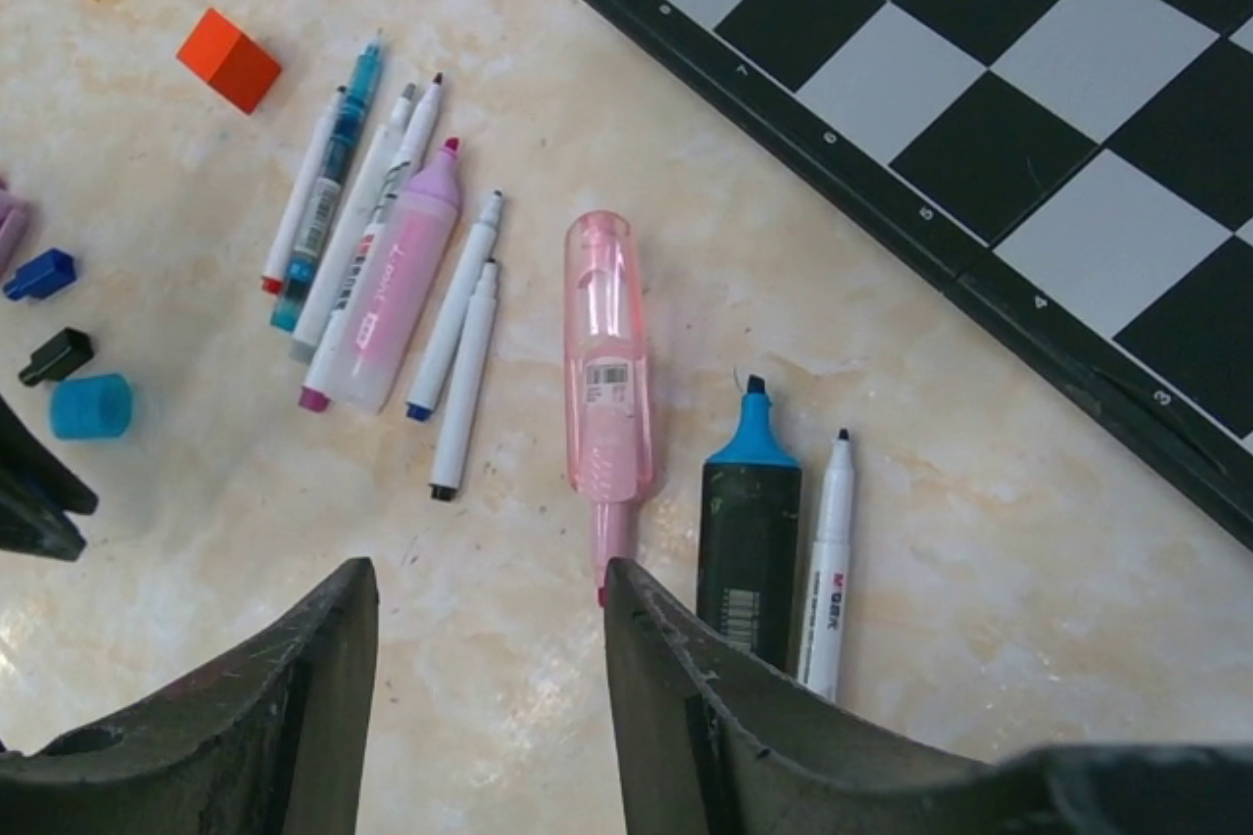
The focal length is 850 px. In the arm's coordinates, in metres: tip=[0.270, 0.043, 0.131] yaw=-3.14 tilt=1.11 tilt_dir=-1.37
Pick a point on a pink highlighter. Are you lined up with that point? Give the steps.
Pink highlighter: pixel (608, 406)
Going straight down, the gripper lands at: (642, 605)
Offset right in the picture ≈ -0.005 m
Offset up in the picture ≈ 0.059 m
Picture right, in the arm's axes = (cos(yaw), sin(yaw)) = (cos(-3.14), sin(-3.14)) = (-1.000, -0.002)
Picture up, in the arm's axes = (-sin(yaw), cos(yaw)) = (0.002, -1.000)
Move = offset right · picture right + offset up · picture up = -0.005 · (-1.000, -0.002) + 0.059 · (0.002, -1.000) = (0.005, -0.059) m
New position = tip + move = (0.270, 0.043) + (0.005, -0.059) = (0.275, -0.016) m
Distance to move = √(0.005² + (-0.059)²) = 0.059 m
Lined up (within 0.02 m)? 0.059 ≥ 0.02, so no
